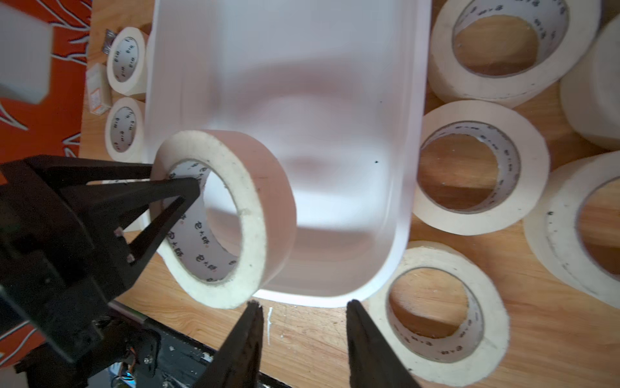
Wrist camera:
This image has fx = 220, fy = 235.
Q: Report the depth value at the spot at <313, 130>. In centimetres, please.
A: 29.6
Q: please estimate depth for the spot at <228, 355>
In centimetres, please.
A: 6.5
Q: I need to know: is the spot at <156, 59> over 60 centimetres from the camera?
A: no
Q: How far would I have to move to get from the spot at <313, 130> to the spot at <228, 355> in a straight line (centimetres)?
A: 26.4
